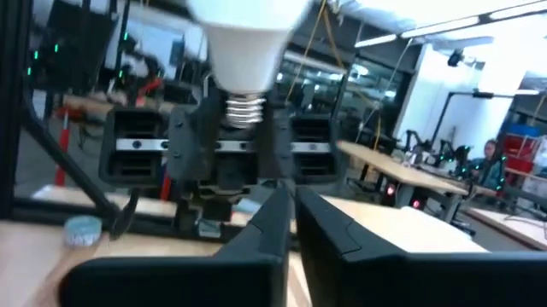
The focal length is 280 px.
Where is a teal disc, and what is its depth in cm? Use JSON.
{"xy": [82, 230], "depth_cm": 52.2}
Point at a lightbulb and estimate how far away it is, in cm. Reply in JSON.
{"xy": [245, 38], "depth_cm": 12.8}
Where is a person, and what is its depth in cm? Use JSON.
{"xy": [491, 162], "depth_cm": 296.8}
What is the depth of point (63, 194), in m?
0.67
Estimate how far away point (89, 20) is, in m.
2.59
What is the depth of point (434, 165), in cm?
334.7
